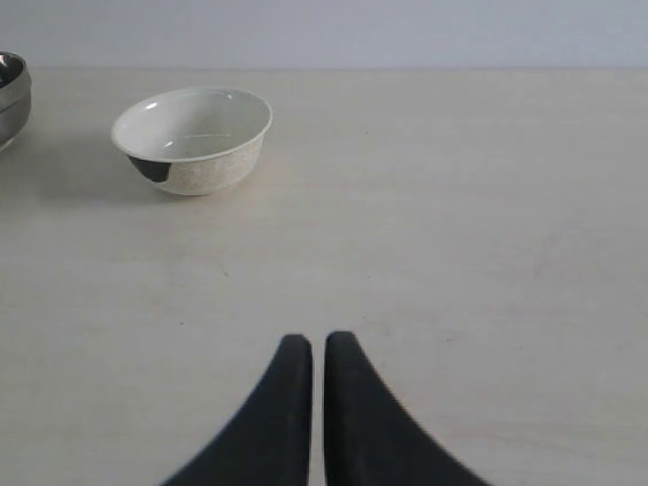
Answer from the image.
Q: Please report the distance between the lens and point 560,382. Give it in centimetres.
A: 31.2 cm
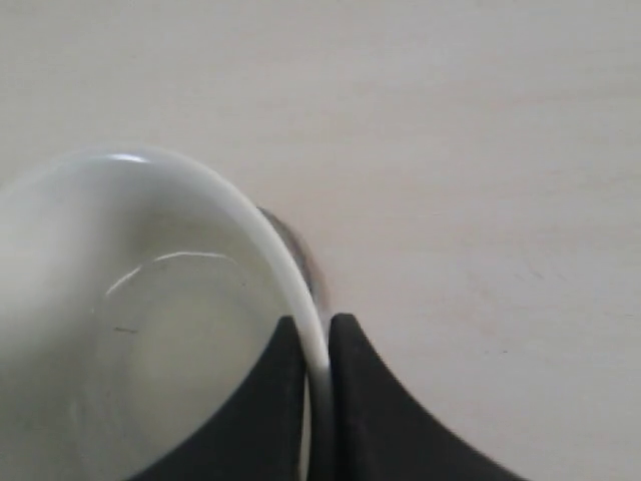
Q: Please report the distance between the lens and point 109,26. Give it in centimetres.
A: 48.7 cm
